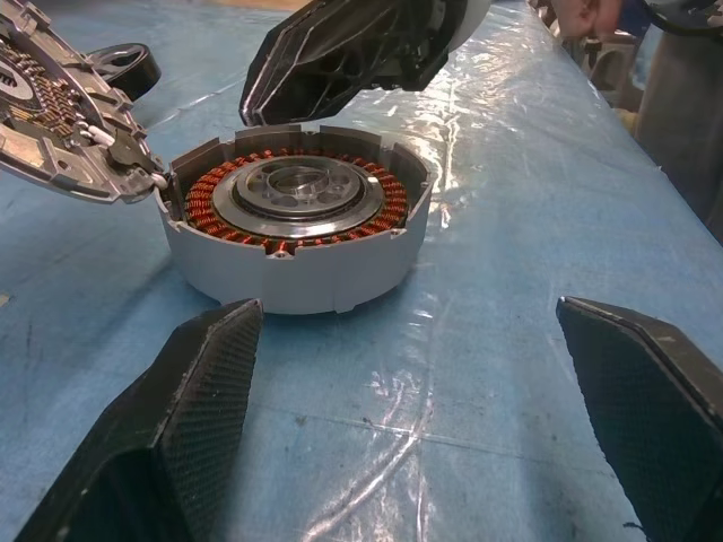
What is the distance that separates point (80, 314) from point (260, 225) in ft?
0.21

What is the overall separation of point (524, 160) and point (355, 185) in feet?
0.44

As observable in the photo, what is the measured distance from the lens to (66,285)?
0.473 ft

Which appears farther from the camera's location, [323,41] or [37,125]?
[323,41]

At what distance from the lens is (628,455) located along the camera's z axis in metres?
0.08

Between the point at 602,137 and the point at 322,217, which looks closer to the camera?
the point at 322,217

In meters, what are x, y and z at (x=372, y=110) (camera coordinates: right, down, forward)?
(0.004, -0.108, 0.289)

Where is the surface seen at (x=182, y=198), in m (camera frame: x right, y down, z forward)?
(-0.060, -0.025, 0.145)

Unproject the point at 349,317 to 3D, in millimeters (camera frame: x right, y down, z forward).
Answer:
(-5, 14, 142)

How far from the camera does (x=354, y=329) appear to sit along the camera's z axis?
0.14 meters

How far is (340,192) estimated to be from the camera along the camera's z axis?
14.6 cm

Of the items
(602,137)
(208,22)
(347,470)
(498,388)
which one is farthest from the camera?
(208,22)

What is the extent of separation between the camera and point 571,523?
97 mm

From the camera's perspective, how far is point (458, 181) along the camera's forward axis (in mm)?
220

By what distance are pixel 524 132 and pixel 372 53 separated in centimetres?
16.7

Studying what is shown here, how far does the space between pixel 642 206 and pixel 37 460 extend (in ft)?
0.82

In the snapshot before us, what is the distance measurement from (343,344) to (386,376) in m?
0.02

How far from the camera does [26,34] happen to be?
0.12 m

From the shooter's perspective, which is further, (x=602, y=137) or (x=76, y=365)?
(x=602, y=137)

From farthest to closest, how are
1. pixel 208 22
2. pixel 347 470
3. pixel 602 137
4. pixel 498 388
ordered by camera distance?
pixel 208 22, pixel 602 137, pixel 498 388, pixel 347 470

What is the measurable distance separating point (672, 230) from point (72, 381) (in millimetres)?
236

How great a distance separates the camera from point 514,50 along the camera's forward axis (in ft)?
1.48

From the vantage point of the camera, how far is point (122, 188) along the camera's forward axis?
0.11 m
